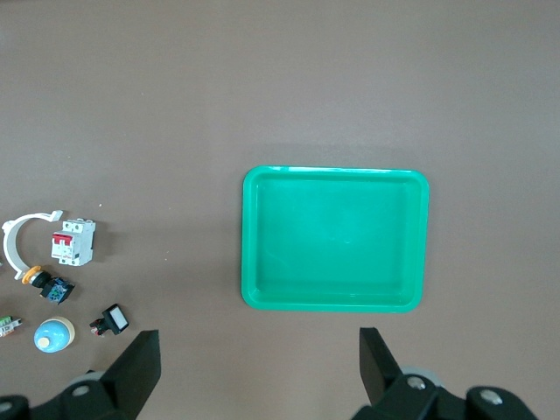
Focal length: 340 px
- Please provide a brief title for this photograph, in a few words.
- Tray and Small Parts Before a Gripper
- Please report the distance between the lens and the green tray located at 334,239.
- About 63.7 cm.
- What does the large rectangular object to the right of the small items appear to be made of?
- It appears to be made of smooth, glossy plastic.
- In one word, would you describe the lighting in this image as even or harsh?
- Even
